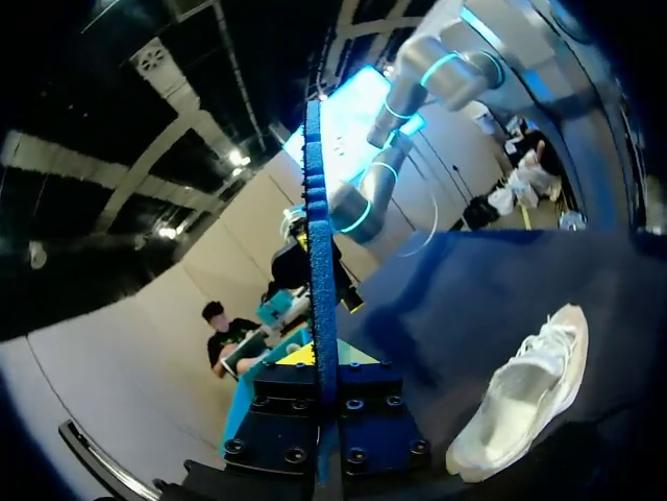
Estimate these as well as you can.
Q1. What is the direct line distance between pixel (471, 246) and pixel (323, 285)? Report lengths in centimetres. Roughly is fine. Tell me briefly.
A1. Best guess: 69 cm.

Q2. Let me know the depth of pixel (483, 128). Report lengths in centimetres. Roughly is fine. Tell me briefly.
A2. Estimated at 195 cm.

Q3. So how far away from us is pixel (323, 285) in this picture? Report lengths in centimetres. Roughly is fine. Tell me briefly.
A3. It's roughly 7 cm from the lens.

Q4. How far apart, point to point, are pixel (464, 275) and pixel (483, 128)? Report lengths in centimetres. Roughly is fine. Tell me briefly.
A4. My estimate is 269 cm.

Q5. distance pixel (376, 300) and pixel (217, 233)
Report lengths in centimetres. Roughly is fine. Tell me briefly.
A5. Looks like 217 cm.

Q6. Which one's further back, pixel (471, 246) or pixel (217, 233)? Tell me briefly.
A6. pixel (217, 233)

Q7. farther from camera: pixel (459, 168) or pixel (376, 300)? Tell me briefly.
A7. Looks like pixel (459, 168).

